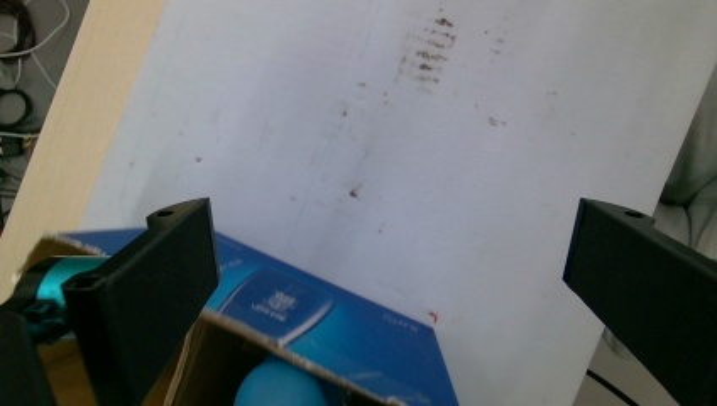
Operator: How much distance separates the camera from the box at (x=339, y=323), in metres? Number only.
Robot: 0.252
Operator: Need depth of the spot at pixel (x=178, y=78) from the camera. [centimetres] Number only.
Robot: 36.0
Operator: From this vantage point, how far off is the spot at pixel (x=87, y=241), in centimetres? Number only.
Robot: 20.6
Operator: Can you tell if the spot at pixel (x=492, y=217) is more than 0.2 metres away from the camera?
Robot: Yep
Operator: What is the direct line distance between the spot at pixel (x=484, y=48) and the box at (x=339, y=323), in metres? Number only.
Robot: 0.275
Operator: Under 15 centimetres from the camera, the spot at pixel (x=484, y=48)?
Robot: Nope
